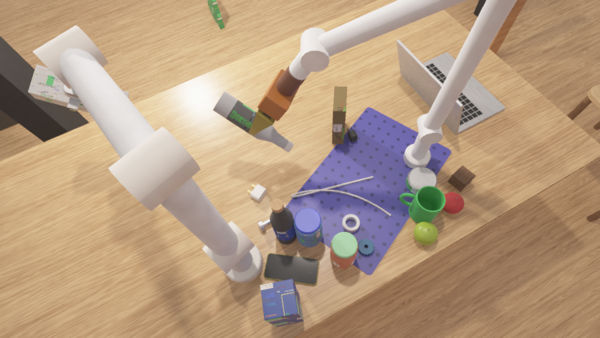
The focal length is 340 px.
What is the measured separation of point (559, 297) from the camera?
142.4cm

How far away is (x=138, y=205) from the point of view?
1077 mm

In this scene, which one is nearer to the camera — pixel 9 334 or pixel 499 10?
pixel 499 10

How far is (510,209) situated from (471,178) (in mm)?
142

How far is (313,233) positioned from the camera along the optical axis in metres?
0.87

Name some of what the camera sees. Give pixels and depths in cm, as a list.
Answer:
- can (420, 179): 101.4 cm
- box (281, 303): 72.1 cm
- phone (291, 269): 94.6 cm

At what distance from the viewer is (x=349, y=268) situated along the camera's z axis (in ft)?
3.10

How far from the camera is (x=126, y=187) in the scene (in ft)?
1.46

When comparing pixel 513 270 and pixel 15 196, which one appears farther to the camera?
pixel 513 270

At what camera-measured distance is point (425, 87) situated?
1.10 meters

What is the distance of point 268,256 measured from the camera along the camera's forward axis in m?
0.97

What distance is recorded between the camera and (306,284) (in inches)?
36.44

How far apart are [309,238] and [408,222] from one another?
1.009ft

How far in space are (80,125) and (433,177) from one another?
165.8cm

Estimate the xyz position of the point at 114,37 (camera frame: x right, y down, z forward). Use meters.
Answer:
(-1.274, -0.902, 2.364)

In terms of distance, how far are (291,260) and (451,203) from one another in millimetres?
471

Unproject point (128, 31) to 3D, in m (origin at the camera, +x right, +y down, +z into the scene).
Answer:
(-1.183, -0.951, 2.383)

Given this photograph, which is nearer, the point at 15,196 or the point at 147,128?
the point at 147,128
